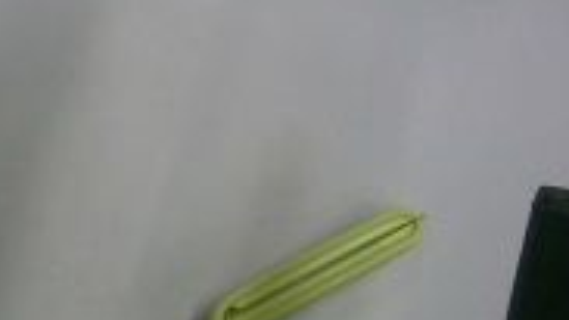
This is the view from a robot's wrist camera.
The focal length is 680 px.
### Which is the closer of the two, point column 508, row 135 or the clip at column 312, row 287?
the clip at column 312, row 287

